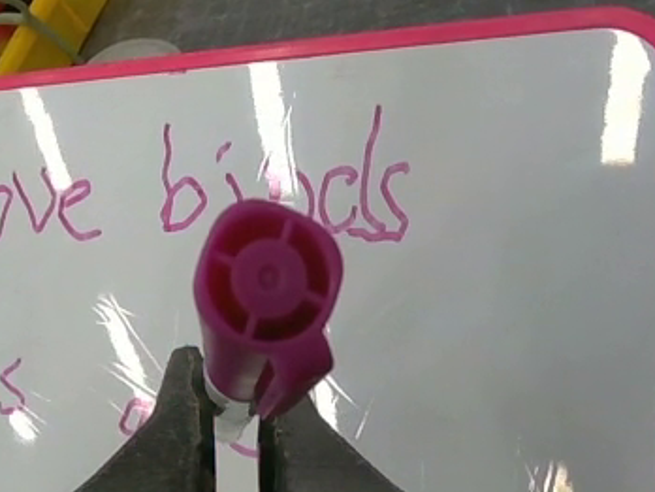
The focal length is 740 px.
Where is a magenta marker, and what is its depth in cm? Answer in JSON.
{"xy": [268, 270], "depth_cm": 6.3}
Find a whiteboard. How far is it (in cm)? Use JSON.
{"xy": [499, 170], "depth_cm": 20.7}
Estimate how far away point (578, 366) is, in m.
0.202
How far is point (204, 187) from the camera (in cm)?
25.2
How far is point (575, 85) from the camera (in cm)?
19.6
